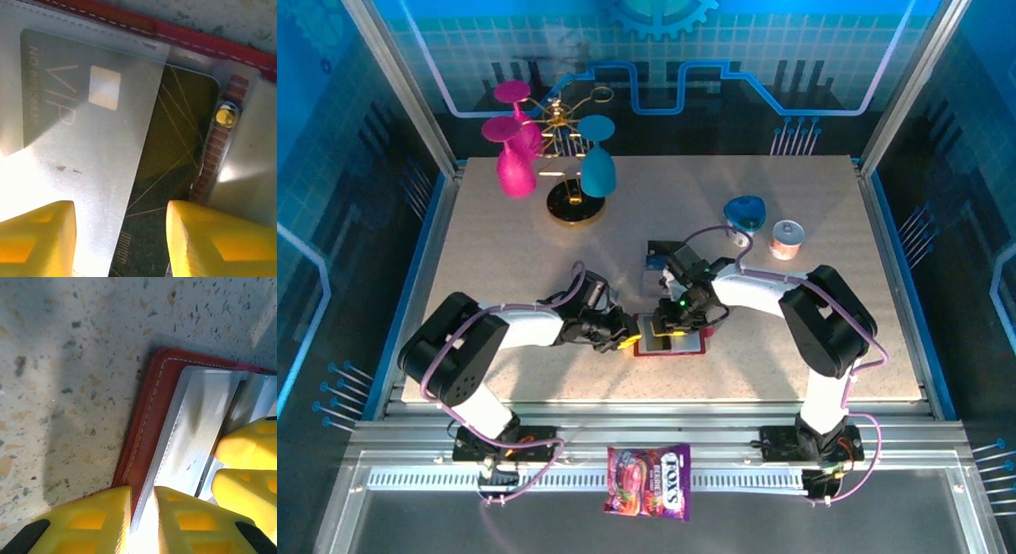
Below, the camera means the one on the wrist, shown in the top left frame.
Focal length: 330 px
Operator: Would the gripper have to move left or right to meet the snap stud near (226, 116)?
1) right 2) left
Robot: 1
